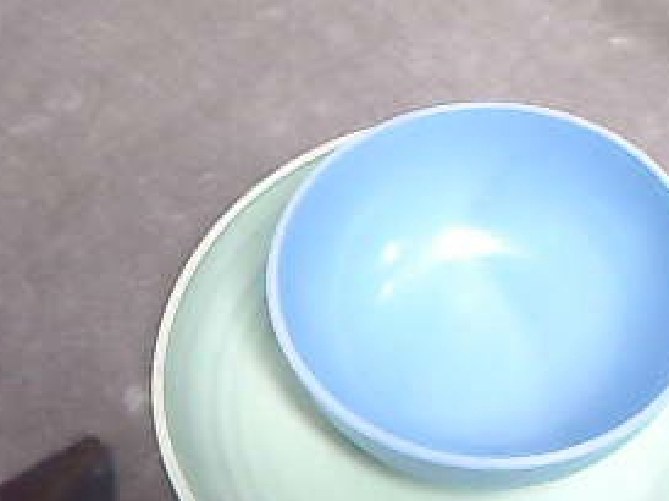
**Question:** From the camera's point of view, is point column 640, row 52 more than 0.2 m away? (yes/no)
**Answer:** Yes

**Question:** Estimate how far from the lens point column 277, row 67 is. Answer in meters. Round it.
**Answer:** 0.48 m

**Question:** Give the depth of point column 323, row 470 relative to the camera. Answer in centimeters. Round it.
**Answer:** 35 cm

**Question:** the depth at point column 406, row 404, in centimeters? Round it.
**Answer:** 37 cm

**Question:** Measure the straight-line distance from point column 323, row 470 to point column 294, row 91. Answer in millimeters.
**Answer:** 179 mm

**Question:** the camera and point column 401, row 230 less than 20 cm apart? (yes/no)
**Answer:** No

